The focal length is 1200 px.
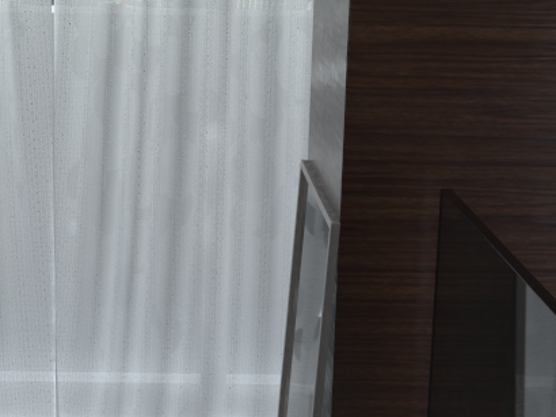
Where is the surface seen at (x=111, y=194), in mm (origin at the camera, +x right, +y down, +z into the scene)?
(-521, -43, 3737)

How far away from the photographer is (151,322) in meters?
3.90

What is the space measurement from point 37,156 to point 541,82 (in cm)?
204

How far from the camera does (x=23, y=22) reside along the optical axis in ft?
11.8

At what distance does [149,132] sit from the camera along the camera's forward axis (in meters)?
3.73

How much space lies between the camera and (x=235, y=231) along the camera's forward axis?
152 inches

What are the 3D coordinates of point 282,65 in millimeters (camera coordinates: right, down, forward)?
(14, -442, 3701)

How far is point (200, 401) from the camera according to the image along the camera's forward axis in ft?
12.9

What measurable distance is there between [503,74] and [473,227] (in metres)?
0.38

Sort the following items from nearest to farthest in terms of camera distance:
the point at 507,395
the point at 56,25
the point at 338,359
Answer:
the point at 507,395, the point at 338,359, the point at 56,25

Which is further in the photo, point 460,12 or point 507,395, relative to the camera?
point 460,12

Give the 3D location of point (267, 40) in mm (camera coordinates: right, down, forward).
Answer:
(-31, -512, 3630)

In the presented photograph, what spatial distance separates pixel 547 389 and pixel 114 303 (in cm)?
258

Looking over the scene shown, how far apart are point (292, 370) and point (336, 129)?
2.16 ft

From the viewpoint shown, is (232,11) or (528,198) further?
(232,11)

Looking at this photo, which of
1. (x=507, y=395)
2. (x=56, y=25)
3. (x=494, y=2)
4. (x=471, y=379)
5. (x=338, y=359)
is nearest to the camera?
(x=507, y=395)

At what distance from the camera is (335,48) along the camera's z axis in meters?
2.14

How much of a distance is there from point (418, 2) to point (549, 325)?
2.43 feet

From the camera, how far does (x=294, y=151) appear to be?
380cm

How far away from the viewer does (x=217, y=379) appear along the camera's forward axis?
3936 millimetres

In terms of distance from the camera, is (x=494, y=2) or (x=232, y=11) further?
(x=232, y=11)

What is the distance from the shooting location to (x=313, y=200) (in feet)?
7.82

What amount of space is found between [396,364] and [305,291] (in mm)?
329
